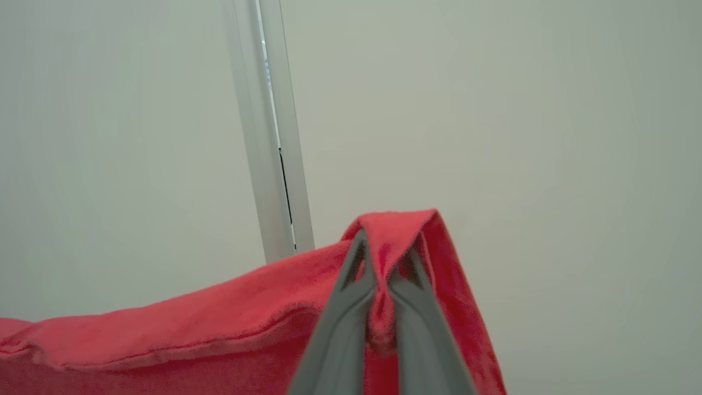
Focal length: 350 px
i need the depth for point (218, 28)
0.447 metres
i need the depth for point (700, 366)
0.307 metres
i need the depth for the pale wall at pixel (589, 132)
0.319 metres
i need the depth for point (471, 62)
0.349 metres
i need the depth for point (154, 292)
0.564 metres
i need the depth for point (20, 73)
0.589 metres
